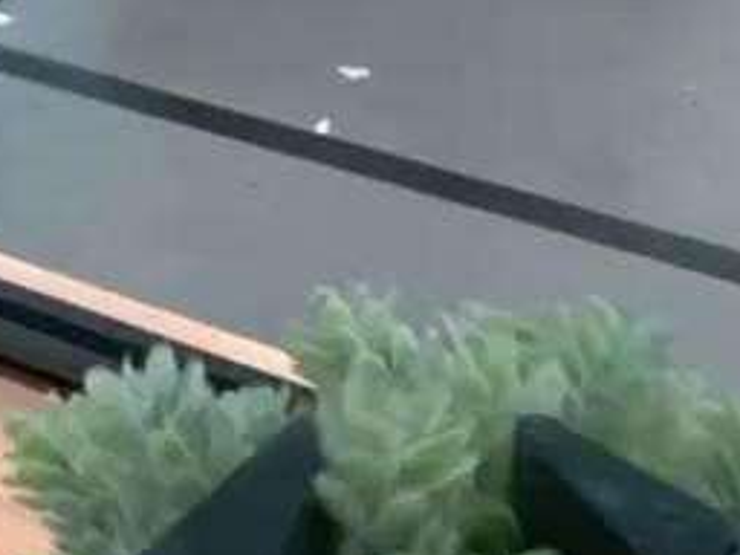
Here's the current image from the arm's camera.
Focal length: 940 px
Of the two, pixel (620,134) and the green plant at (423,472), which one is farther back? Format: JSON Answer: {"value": "pixel (620,134)"}
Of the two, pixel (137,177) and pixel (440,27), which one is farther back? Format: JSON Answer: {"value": "pixel (440,27)"}
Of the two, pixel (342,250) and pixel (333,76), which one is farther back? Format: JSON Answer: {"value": "pixel (333,76)"}
